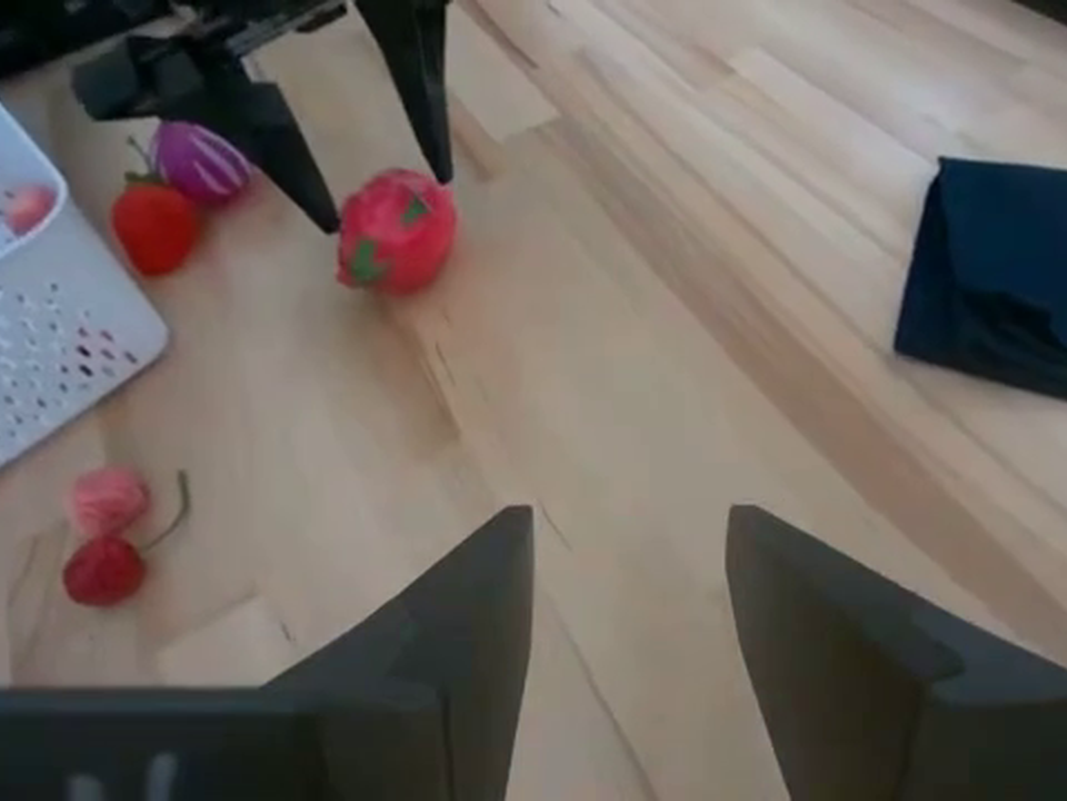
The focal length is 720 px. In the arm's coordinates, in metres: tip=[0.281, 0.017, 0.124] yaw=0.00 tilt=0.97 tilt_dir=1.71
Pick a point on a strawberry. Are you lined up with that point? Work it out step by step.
Strawberry: at (154, 228)
Spot straight below the gripper: (694, 714)
Error right in the picture ≈ -0.246 m
Error up in the picture ≈ 0.229 m
Picture right, in the arm's axes = (cos(yaw), sin(yaw)) = (cos(0.00), sin(0.00)) = (1.000, 0.000)
Picture up, in the arm's axes = (-sin(yaw), cos(yaw)) = (0.000, 1.000)
Move = error right · picture right + error up · picture up = -0.246 · (1.000, 0.000) + 0.229 · (0.000, 1.000) = (-0.246, 0.229) m
Target = tip + move = (0.281, 0.017) + (-0.246, 0.229) = (0.035, 0.246) m
Distance to move = √((-0.246)² + 0.229²) = 0.336 m
Lined up (within 0.02 m)? 0.336 ≥ 0.02, so no
